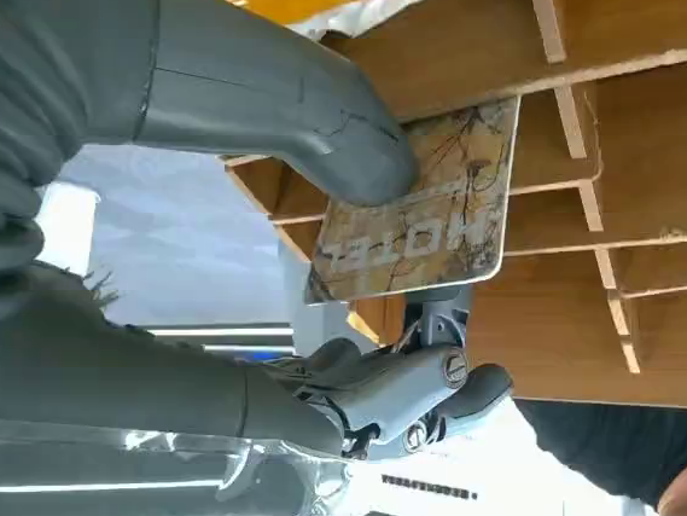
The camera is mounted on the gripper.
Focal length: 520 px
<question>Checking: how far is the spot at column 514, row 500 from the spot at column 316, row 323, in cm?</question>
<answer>Roughly 474.7 cm.</answer>
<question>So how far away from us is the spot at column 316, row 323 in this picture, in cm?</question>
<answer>129.5 cm or so.</answer>
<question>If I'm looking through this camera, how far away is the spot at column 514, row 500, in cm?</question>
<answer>Close to 506.2 cm.</answer>
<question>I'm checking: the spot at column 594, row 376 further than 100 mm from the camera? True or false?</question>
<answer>true</answer>
